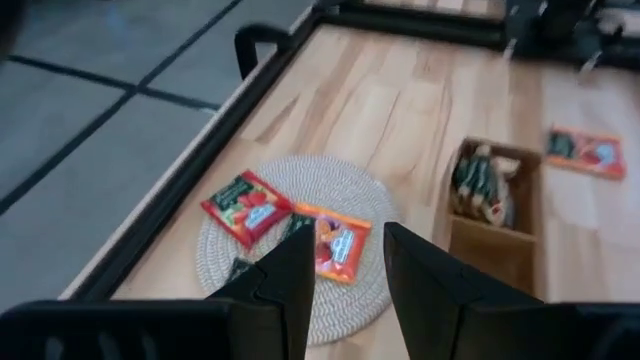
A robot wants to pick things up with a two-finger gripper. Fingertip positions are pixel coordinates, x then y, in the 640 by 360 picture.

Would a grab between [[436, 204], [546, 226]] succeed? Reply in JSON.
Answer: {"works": true}

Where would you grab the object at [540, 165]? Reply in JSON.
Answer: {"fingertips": [[435, 201], [545, 229]]}

